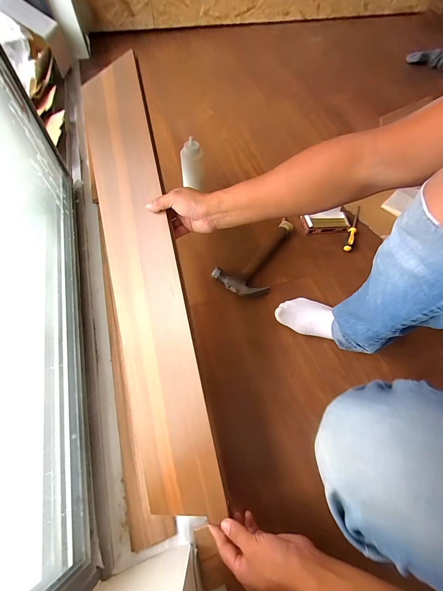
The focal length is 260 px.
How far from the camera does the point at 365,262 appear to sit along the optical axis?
2.408ft

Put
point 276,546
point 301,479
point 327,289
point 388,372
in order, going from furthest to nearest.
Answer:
point 327,289, point 388,372, point 301,479, point 276,546

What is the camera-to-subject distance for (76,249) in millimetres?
691

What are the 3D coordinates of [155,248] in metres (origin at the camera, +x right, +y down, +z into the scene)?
(-0.122, -0.086, 0.478)

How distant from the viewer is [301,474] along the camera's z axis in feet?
1.648

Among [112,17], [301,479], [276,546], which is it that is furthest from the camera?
[112,17]

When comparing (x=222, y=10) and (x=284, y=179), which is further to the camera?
(x=222, y=10)

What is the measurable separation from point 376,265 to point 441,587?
347 mm

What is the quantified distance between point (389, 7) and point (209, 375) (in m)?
1.960

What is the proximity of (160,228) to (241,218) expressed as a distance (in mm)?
151

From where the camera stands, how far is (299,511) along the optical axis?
0.472 meters

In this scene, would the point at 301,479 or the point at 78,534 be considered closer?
the point at 78,534

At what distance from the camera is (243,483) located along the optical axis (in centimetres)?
50.0

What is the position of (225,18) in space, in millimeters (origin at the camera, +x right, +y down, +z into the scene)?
(18, -1386, 1298)

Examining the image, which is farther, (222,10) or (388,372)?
(222,10)

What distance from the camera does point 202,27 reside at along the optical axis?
129.7cm

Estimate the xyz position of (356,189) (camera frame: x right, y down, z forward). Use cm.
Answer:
(19.1, -15.0, 36.7)

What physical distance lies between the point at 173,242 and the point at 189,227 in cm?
6.3

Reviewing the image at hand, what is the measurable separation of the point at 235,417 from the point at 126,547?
0.288 metres

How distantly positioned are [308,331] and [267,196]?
1.114 feet

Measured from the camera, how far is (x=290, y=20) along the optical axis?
1.291 metres

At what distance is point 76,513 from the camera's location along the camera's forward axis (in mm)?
416

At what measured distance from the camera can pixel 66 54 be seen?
3.379 feet
